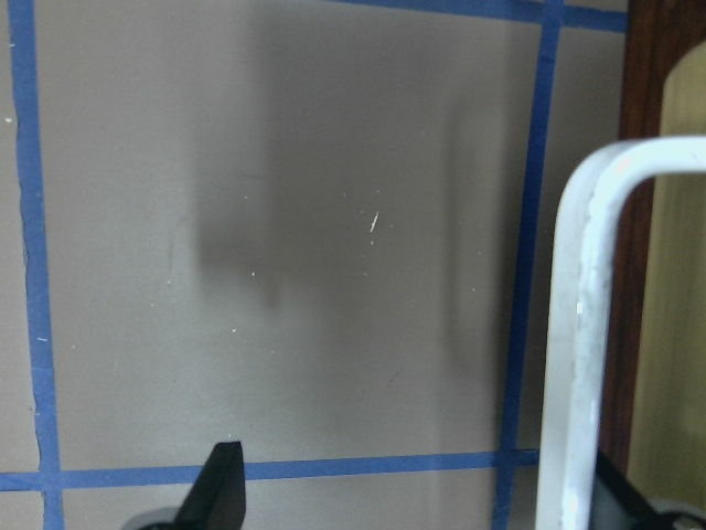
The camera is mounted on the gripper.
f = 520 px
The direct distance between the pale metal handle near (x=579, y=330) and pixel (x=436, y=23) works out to 163 mm.
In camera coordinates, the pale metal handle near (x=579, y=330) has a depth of 169 mm.
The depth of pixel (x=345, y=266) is 271 mm.
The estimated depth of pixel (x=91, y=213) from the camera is 243 mm.
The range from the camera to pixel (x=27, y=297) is 248 mm.
